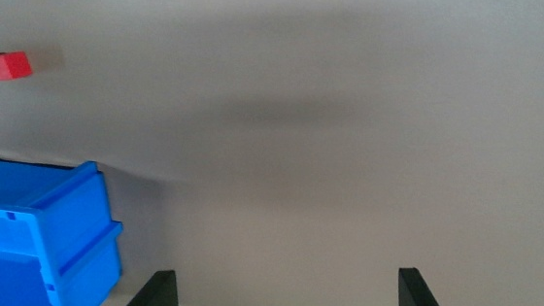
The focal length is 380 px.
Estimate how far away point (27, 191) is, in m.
0.546
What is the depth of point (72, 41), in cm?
54.8
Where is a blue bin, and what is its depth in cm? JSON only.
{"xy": [59, 253], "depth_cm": 53.9}
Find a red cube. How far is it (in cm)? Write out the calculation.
Pixel: (14, 62)
Opposite edges: (16, 51), (16, 78)
Size in the image = 78 − 51 = 27 px
True size ≈ 4.0 cm
Depth = focal length × true size ÷ size in the image = 380 × 4.0 ÷ 27 = 56.3 cm
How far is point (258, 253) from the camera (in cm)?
63.4
